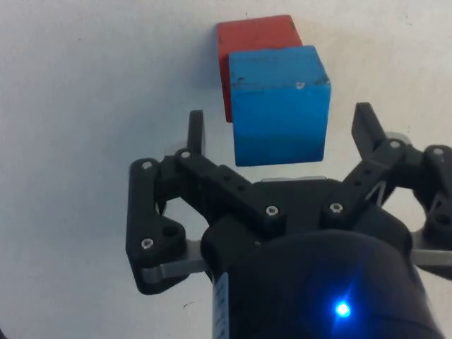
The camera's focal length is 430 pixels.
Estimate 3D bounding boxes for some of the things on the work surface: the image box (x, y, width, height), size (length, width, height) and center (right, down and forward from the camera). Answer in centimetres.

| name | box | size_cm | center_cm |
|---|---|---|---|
| blue cube | [229, 46, 102, 120] | [4.9, 4.8, 10.2] | [2.7, -5.4, 26.7] |

